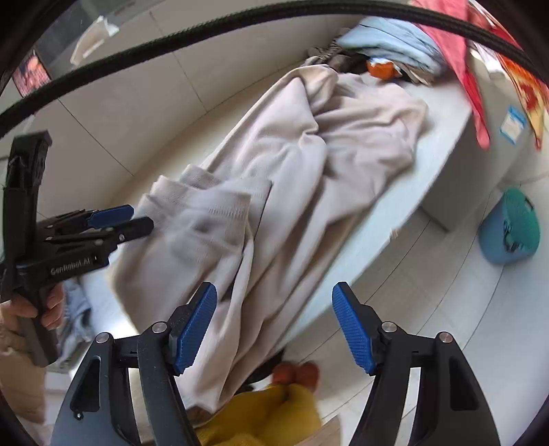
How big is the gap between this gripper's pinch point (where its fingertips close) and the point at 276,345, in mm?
74

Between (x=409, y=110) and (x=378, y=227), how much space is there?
0.547 ft

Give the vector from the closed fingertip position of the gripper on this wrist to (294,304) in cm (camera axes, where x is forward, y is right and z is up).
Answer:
(4.5, 1.7, -2.6)

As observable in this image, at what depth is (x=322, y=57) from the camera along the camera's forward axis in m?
0.311

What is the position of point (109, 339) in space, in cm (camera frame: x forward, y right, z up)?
(5.5, -6.3, -4.2)

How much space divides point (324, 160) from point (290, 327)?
0.155 metres

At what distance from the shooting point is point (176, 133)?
0.356 m

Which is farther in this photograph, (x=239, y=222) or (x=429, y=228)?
(x=429, y=228)

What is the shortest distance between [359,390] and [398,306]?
402 mm

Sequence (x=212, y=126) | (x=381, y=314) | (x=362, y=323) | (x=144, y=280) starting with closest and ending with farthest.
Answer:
(x=362, y=323), (x=144, y=280), (x=212, y=126), (x=381, y=314)

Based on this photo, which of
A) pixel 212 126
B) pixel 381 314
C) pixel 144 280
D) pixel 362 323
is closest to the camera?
pixel 362 323

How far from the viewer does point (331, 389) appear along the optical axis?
68.1 centimetres

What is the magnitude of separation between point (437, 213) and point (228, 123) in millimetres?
937

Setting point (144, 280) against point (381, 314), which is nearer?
point (144, 280)

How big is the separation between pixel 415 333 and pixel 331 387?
0.426 metres

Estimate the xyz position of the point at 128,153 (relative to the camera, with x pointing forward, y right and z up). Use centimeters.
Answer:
(31.7, -27.8, 15.0)

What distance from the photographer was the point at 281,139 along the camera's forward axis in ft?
0.692

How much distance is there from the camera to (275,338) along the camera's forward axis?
0.169 metres

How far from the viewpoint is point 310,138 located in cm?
19.8

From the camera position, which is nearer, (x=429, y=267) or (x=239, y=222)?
(x=239, y=222)

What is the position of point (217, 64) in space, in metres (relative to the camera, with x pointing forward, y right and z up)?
(0.300, -0.106, 0.319)

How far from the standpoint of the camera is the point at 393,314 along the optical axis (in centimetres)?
74.1

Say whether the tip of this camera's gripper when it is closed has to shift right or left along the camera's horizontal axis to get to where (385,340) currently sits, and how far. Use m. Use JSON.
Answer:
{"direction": "right", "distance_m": 0.040}

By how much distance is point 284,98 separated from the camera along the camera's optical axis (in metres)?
0.215

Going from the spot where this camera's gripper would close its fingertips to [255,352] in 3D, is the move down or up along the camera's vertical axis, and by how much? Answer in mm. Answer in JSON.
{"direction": "down", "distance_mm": 72}

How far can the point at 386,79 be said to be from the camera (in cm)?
26.3

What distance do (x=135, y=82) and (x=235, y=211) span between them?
1.043 feet
